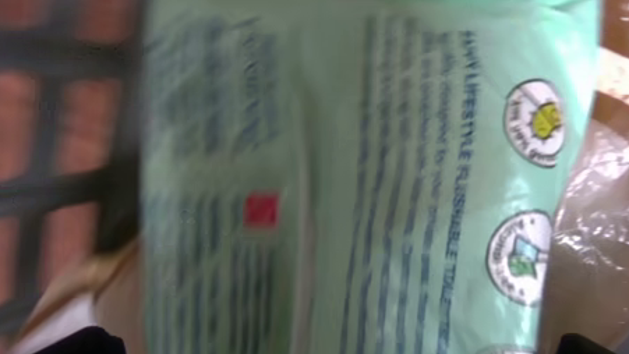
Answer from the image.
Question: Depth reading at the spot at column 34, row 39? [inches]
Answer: 4.3

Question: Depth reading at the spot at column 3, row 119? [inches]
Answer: 4.3

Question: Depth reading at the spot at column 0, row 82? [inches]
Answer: 4.2

